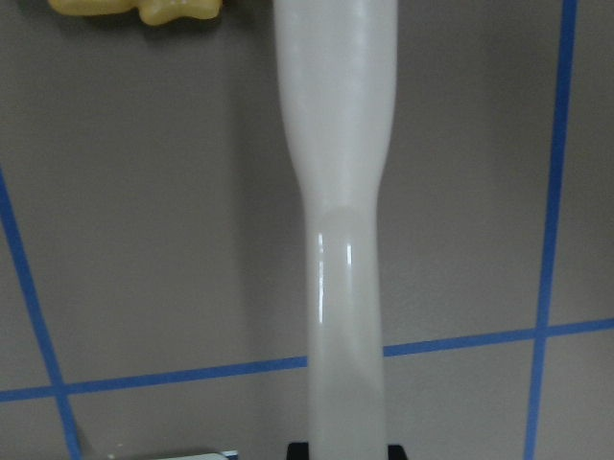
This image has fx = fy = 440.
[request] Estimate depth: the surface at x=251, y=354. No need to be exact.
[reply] 35 centimeters
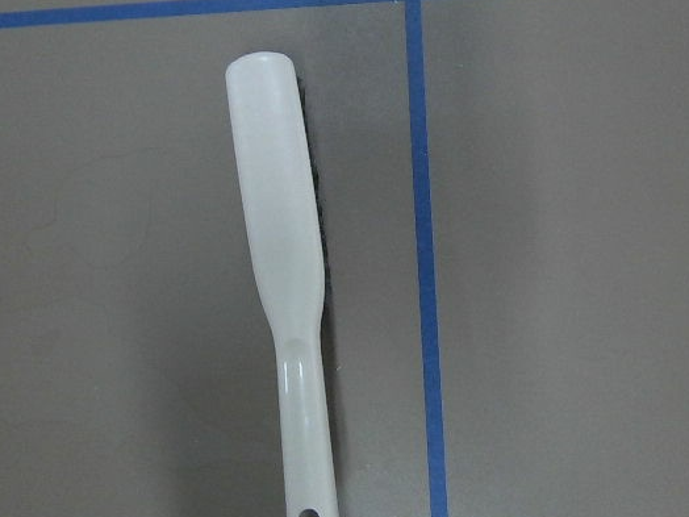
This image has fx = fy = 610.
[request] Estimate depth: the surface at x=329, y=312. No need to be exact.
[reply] 37 centimeters
